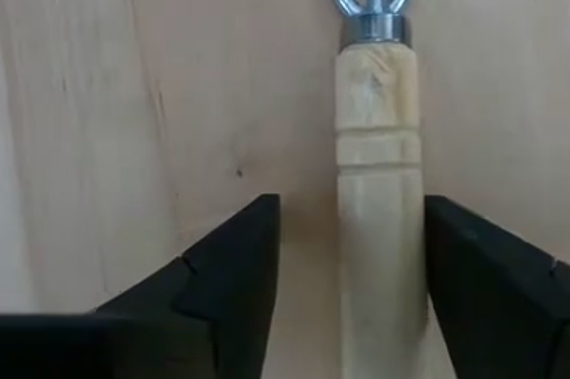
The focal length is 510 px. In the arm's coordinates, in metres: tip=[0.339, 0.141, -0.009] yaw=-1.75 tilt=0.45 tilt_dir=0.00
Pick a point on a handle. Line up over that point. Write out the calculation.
Handle: pixel (383, 285)
Going straight down, the gripper lands at: (349, 216)
Error right in the image ≈ 0.006 m
Error up in the image ≈ -0.011 m
Image right, in the arm's axes = (cos(yaw), sin(yaw)) = (cos(-1.75), sin(-1.75)) = (-0.178, -0.984)
Image up, in the arm's axes = (-sin(yaw), cos(yaw)) = (0.984, -0.178)
Move = error right × image right + error up × image up = 0.006 × (-0.178, -0.984) + (-0.011) × (0.984, -0.178) = (-0.012, -0.004) m
Target = tip + move = (0.339, 0.141) + (-0.012, -0.004) = (0.327, 0.137) m
Length of the move = √((-0.012)² + (-0.004)²) = 0.013 m
Lined up before the move (within 0.02 m)? 0.013 < 0.02, so yes
